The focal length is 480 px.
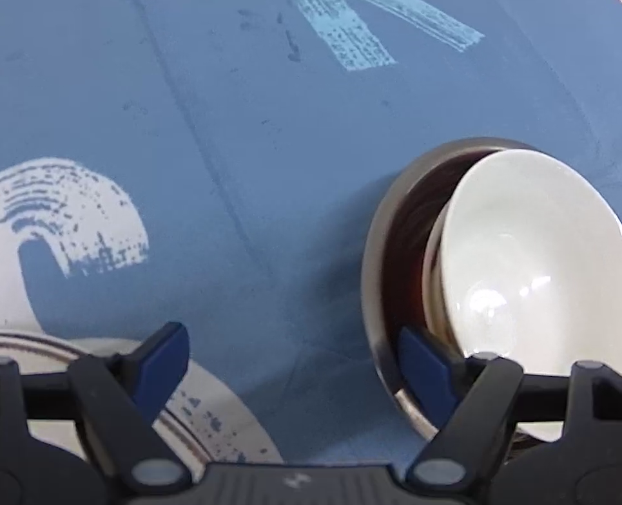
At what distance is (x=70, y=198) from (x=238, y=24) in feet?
0.452

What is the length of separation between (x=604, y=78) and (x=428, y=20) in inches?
6.26

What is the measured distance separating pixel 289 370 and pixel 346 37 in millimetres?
191

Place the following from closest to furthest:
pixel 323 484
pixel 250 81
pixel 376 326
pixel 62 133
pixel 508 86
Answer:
pixel 323 484, pixel 376 326, pixel 62 133, pixel 250 81, pixel 508 86

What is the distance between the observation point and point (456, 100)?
26.5 cm

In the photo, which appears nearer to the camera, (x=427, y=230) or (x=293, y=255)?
(x=427, y=230)

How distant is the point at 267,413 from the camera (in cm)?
19.0

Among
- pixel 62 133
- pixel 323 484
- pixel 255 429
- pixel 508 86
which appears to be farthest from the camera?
pixel 508 86

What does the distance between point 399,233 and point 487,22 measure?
228mm

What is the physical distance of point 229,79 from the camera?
0.238 metres

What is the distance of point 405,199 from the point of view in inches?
6.52

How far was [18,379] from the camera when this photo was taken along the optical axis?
0.079m

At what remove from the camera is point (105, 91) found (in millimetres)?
222

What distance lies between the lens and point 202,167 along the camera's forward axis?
0.219 metres

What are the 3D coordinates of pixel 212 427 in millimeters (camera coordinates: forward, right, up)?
(183, -39, -71)

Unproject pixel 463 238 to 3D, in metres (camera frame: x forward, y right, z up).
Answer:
(0.171, 0.056, 0.005)

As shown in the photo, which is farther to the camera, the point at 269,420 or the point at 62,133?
the point at 62,133

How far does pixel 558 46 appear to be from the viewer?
311mm

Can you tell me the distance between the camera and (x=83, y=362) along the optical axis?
0.306 ft

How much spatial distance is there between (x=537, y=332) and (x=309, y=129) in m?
0.145

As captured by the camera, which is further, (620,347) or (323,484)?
(620,347)

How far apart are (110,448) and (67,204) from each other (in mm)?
165

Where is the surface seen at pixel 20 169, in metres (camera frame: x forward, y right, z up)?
(0.199, -0.140, 0.038)
